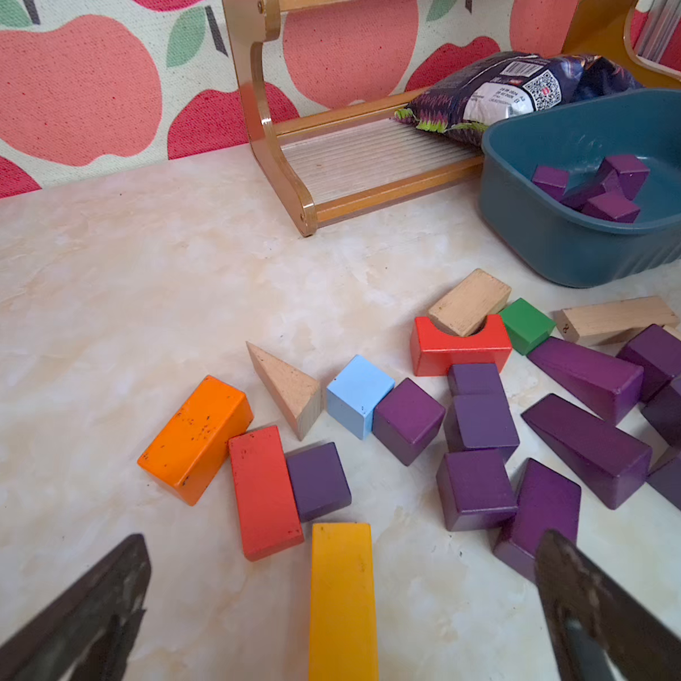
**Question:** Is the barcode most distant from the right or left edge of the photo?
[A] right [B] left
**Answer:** [B] left

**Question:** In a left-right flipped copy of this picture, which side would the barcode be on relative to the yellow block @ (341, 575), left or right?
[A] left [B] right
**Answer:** [A] left

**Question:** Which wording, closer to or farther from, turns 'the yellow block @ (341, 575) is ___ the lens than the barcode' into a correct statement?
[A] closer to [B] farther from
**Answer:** [A] closer to

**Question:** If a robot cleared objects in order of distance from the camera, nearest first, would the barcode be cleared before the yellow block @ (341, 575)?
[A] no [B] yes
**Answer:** [A] no

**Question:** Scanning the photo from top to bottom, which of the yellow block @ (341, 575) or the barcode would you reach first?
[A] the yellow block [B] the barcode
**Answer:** [B] the barcode

